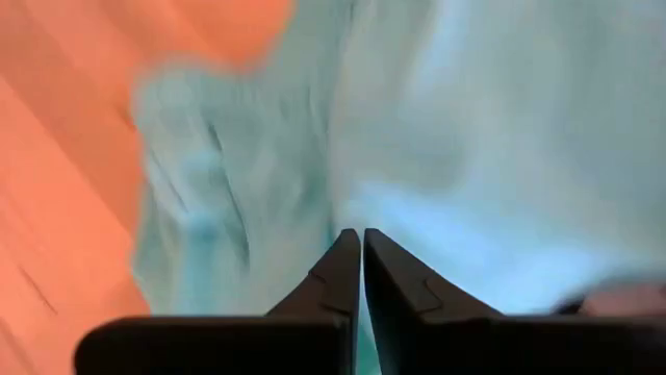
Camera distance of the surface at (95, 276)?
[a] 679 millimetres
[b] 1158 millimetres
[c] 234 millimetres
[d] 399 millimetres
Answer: [c]
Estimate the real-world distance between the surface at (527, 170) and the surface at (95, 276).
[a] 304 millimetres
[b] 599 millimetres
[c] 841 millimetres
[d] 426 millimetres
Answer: [a]
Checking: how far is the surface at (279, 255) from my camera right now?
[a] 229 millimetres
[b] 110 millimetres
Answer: [a]
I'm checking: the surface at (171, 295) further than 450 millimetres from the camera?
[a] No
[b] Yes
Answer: [a]
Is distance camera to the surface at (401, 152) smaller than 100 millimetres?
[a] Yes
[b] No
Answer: [b]
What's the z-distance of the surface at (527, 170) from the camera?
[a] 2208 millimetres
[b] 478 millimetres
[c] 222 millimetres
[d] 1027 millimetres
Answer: [c]
